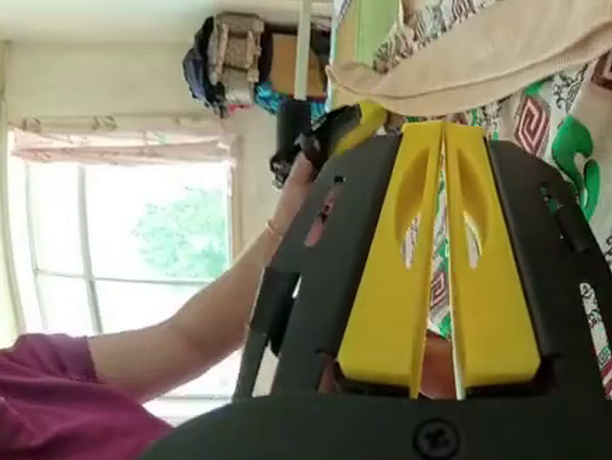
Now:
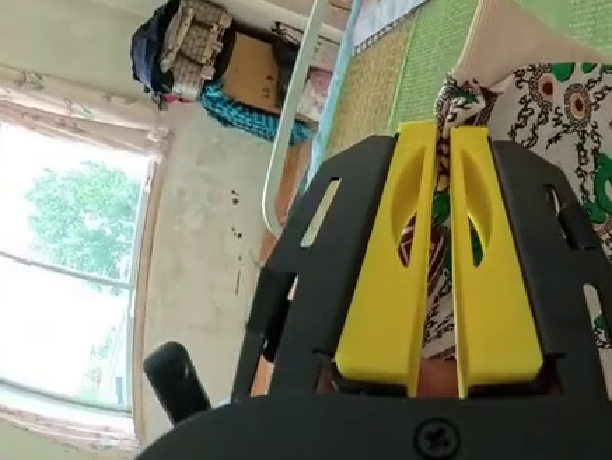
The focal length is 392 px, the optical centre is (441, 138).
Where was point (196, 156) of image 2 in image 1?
[266, 153]
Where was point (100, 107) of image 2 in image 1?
[172, 130]
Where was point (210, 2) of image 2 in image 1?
[241, 13]
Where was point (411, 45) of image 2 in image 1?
[361, 1]
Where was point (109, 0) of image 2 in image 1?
[153, 36]
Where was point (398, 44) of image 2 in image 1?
[356, 3]
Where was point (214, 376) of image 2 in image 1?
hidden
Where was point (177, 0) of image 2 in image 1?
[211, 20]
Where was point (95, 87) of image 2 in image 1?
[163, 114]
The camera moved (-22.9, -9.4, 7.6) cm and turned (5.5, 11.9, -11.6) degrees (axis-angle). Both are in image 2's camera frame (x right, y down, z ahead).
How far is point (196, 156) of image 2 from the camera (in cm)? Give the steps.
In image 1: (266, 153)
Lens distortion: too large to triangulate
Depth: about 264.4 cm
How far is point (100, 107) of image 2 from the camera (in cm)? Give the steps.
In image 1: (172, 130)
Lens distortion: too large to triangulate
Depth: about 212.8 cm
